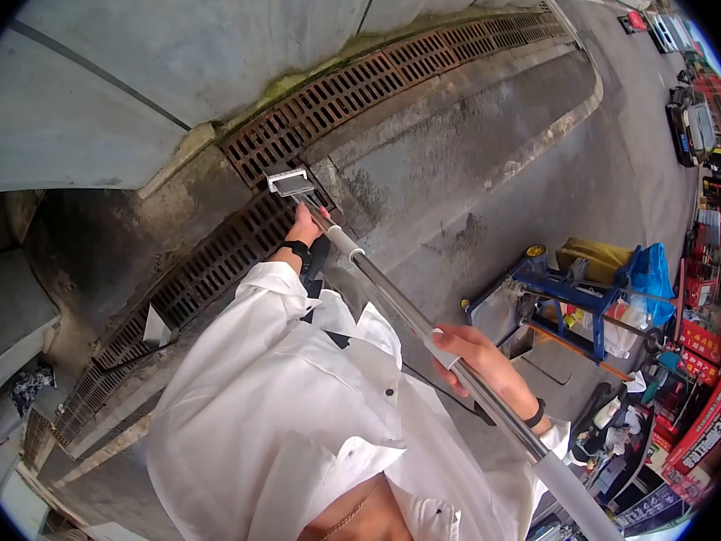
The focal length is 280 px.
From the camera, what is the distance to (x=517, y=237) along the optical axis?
6.256 ft

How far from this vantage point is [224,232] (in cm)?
149.2

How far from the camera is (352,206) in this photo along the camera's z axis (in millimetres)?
1574

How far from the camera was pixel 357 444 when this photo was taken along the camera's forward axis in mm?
176

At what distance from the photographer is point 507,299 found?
1.876 metres

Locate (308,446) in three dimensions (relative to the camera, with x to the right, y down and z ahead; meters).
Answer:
(-0.038, 0.133, 0.174)

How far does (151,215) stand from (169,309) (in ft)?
2.076

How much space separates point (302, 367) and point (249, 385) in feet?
0.223

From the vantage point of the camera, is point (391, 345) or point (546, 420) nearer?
point (546, 420)

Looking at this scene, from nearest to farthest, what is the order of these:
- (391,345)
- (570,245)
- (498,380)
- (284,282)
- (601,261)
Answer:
1. (498,380)
2. (284,282)
3. (391,345)
4. (601,261)
5. (570,245)

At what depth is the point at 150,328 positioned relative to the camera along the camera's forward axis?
1477mm

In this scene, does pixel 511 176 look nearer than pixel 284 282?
No

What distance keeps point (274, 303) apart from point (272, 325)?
2.21 inches

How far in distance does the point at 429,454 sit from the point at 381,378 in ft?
0.471

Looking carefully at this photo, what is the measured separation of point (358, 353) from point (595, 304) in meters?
1.468

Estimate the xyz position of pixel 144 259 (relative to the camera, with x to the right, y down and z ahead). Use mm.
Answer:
(-1388, -70, 1376)

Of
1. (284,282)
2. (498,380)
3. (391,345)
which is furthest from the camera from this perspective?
(391,345)

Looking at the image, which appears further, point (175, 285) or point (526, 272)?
point (526, 272)

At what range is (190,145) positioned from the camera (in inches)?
45.39

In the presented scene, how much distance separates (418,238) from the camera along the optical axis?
173.2 centimetres

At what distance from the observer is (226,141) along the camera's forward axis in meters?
1.378

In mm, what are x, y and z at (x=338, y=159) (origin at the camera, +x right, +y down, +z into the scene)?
(-121, -639, 1500)

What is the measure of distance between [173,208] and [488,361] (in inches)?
66.12
